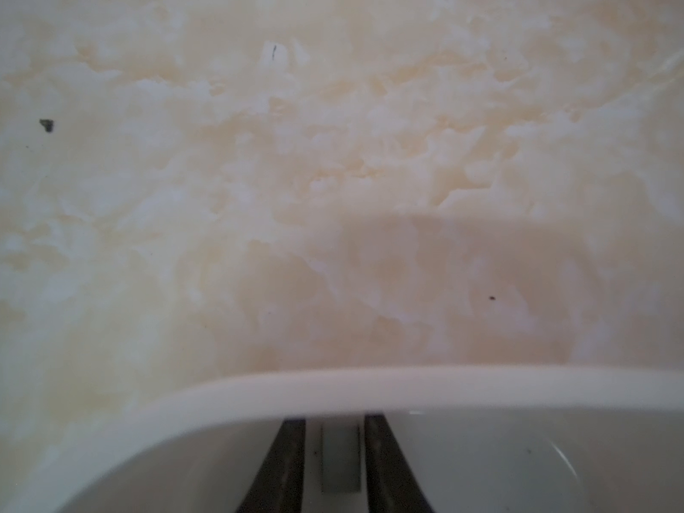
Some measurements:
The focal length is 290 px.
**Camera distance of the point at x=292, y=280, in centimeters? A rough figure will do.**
Approximately 11 centimeters.

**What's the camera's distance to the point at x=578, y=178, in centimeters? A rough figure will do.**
Approximately 13 centimeters.

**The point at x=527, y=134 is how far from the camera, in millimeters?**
Approximately 134 millimeters.

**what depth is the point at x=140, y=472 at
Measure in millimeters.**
Approximately 95 millimeters.

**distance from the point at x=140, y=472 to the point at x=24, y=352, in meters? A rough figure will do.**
Approximately 0.06 meters.

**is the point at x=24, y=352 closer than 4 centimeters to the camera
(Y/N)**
N.

